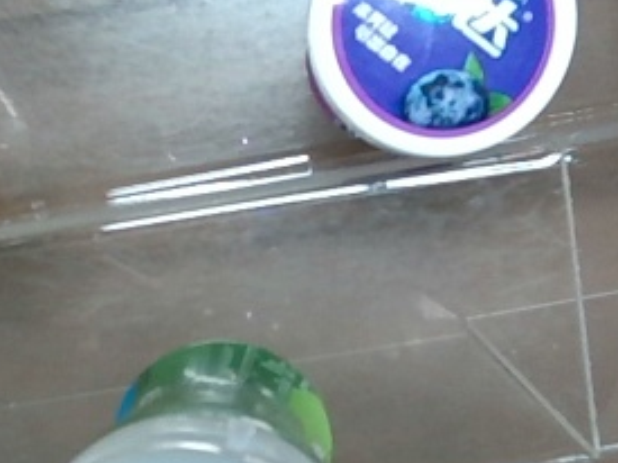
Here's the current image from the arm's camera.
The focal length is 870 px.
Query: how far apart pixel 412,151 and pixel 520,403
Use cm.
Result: 7.1 centimetres
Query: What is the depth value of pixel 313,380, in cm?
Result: 20.8 centimetres
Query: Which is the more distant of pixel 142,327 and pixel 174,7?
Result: Pixel 174,7
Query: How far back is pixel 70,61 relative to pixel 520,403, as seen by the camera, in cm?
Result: 13.1 centimetres
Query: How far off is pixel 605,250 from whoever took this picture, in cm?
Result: 35.5 centimetres
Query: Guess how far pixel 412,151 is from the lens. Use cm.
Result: 18.2 centimetres
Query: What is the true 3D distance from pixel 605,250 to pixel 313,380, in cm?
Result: 19.2 centimetres
